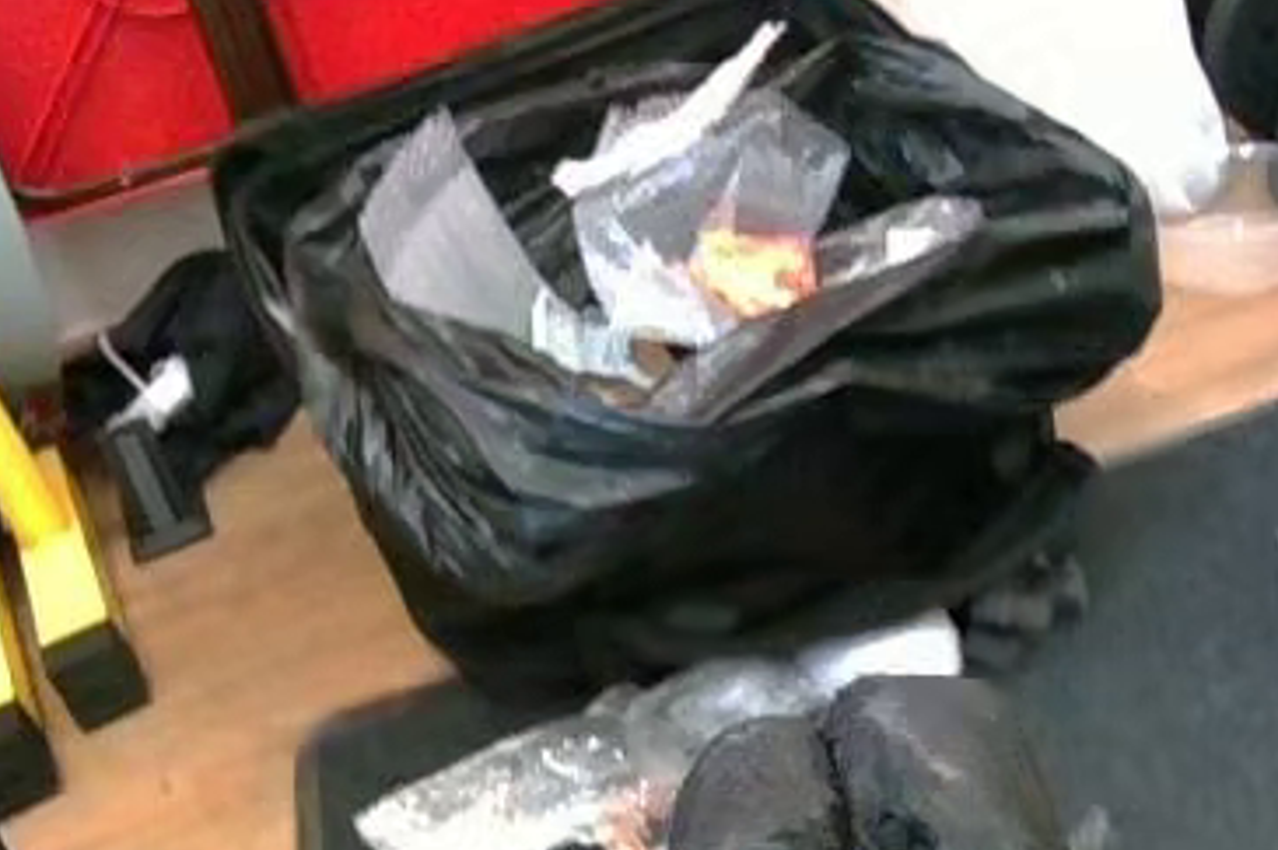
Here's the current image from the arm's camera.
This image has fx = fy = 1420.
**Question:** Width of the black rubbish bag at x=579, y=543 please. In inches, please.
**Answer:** About 19.0 inches across.

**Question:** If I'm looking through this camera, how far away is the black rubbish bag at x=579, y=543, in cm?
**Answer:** 70.1 centimeters from the camera.

